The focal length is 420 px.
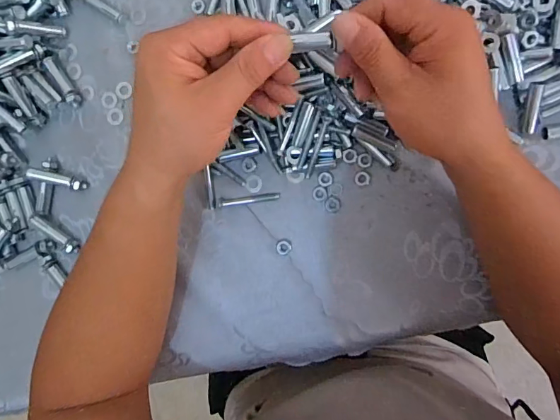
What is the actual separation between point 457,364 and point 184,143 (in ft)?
1.414

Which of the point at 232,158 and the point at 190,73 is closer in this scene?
the point at 190,73

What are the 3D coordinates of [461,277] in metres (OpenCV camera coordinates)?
(0.159, 0.059, 0.369)

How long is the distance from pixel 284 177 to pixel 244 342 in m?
0.158

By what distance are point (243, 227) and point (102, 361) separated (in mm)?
158

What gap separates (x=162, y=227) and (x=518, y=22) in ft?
1.056

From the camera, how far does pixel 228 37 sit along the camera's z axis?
0.848 ft

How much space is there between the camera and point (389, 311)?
14.92 inches

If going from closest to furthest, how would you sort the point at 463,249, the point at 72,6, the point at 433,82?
the point at 433,82 → the point at 463,249 → the point at 72,6

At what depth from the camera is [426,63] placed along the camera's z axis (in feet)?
0.826

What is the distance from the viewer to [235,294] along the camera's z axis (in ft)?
1.285

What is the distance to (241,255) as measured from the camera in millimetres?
392

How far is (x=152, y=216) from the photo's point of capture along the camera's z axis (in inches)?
11.56

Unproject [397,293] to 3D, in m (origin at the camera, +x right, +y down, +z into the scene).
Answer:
(0.106, 0.075, 0.378)

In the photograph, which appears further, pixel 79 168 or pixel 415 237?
pixel 79 168

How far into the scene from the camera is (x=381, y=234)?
0.377 metres

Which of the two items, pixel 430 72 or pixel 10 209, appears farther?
pixel 10 209

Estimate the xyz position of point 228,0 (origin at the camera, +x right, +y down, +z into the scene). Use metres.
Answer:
(-0.045, -0.185, 0.371)

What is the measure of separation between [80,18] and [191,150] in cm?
23.8

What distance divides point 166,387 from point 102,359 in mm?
967

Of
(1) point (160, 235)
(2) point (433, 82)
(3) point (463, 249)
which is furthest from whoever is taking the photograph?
(3) point (463, 249)

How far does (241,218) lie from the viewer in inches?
15.40

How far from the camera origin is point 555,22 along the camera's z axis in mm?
338
